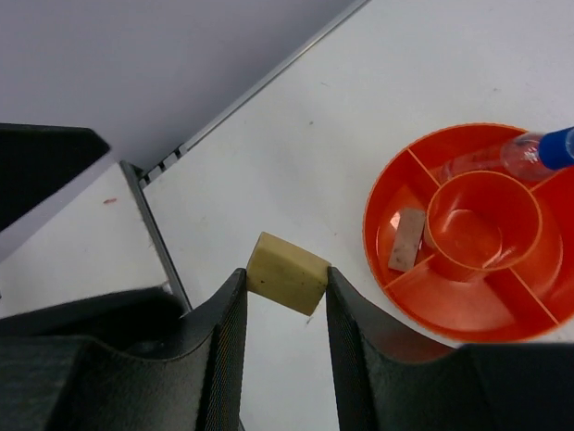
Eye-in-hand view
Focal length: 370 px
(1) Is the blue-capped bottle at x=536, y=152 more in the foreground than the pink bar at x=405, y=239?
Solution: yes
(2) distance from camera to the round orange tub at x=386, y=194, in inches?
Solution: ~11.4 in
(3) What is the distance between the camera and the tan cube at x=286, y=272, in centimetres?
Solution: ~13.5 cm
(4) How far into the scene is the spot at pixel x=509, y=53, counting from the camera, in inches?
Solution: ~13.4 in
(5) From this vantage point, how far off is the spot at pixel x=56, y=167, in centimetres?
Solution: ~14.4 cm
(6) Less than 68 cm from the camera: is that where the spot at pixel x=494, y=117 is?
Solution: yes
